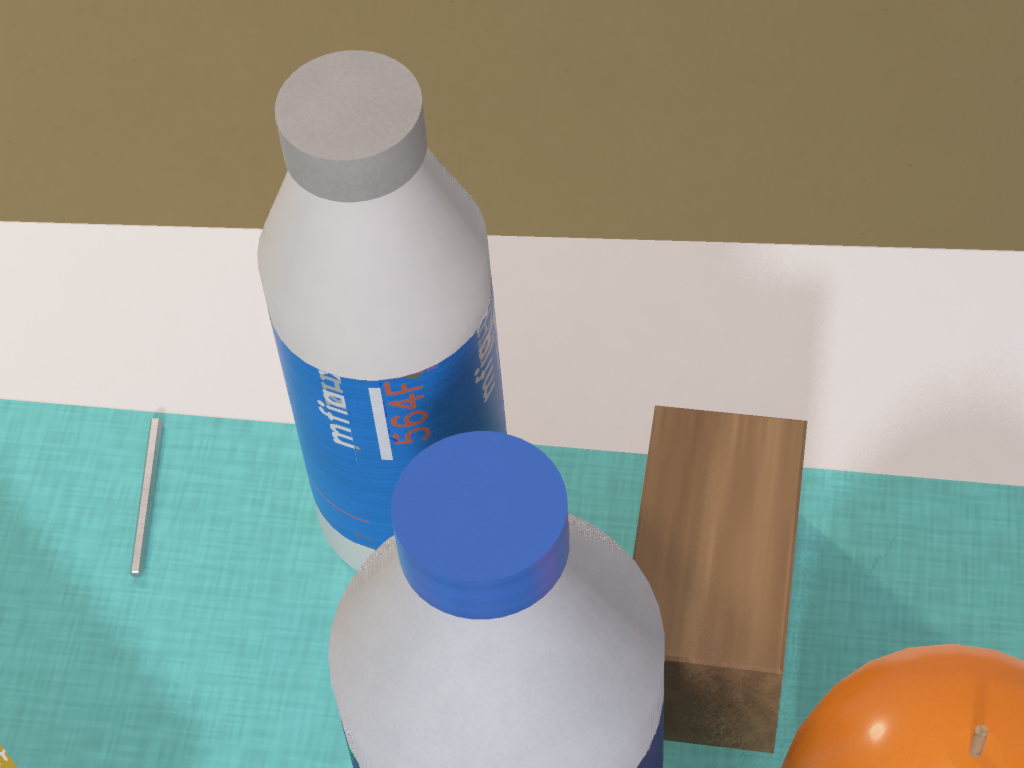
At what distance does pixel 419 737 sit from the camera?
383 mm

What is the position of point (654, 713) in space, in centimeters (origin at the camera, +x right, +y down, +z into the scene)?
(2.7, 6.2, 40.1)

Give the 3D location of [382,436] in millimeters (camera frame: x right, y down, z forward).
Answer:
(-30, 12, 487)

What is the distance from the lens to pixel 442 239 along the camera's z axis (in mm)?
453

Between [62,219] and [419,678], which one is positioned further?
[62,219]

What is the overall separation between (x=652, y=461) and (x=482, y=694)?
0.472 ft

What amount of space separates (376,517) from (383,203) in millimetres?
104

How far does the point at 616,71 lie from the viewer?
160.5 cm

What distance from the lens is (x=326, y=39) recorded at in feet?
5.379

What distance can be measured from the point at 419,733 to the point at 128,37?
134.1 centimetres

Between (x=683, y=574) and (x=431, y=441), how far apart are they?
66 mm

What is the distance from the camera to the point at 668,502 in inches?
19.76

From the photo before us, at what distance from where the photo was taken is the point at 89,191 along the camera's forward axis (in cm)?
156.4

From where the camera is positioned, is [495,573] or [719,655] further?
[719,655]

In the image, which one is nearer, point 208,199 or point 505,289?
point 505,289

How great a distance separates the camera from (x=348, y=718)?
0.394 metres

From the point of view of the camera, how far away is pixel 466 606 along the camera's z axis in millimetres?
360
